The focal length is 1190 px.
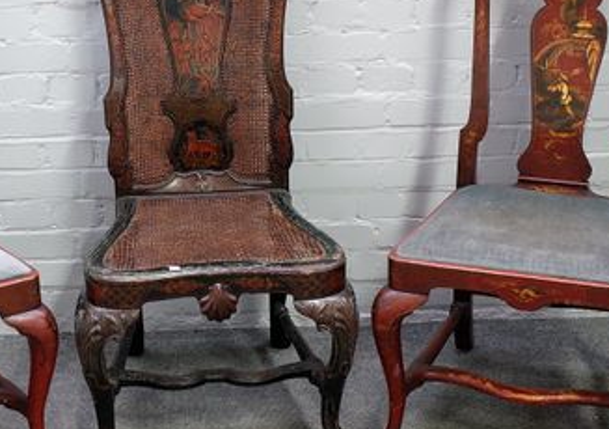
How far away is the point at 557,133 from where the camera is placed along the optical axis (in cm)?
268

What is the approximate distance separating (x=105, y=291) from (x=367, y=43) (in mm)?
975

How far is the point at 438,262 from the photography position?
234cm

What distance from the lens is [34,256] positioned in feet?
9.87

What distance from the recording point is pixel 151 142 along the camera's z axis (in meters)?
2.67

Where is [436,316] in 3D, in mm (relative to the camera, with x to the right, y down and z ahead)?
(347, 268, 3173)

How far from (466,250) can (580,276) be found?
0.72ft

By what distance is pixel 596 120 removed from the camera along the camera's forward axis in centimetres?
299

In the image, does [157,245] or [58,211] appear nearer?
[157,245]

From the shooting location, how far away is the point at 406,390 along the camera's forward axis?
250 centimetres

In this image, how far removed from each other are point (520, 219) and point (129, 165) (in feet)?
2.83

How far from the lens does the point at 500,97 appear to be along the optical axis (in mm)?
2955

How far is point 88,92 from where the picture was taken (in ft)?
9.37

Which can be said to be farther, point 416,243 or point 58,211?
point 58,211

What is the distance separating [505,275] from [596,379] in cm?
71

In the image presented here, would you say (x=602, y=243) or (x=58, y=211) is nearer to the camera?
(x=602, y=243)

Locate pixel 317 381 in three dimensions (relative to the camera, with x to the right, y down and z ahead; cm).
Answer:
(3, 34, 247)

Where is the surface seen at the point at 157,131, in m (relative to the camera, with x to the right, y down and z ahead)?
(-0.33, -0.19, 2.68)

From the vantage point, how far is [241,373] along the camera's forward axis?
2.47 m

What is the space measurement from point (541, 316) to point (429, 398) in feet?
1.81

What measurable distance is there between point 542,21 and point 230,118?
0.71 meters
